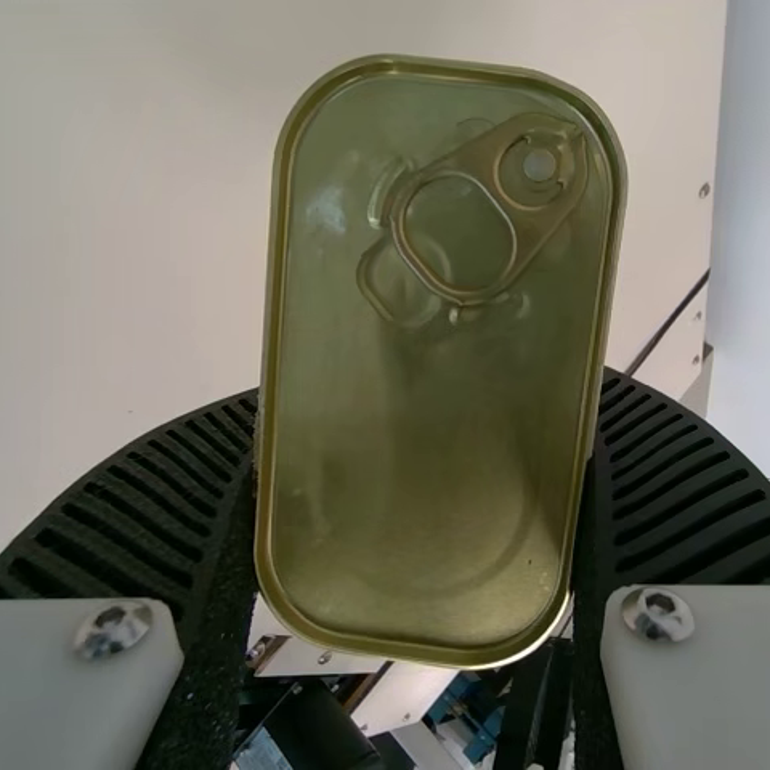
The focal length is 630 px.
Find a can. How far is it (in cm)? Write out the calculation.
Position in the image: (446, 209)
Edges: (386, 656), (464, 64)
Apparent span = sqrt((464 - 386)**2 + (656 - 64)**2) = 597 px
Actual span ~ 9.4 cm
Distance from the camera = focal length * actual span / apparent span = 630 * 9.4 / 597 = 9.9 cm
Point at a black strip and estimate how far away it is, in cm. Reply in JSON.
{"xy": [656, 337], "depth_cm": 75.4}
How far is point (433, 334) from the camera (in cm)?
9.8
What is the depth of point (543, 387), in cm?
9.8
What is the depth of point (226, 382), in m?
0.304
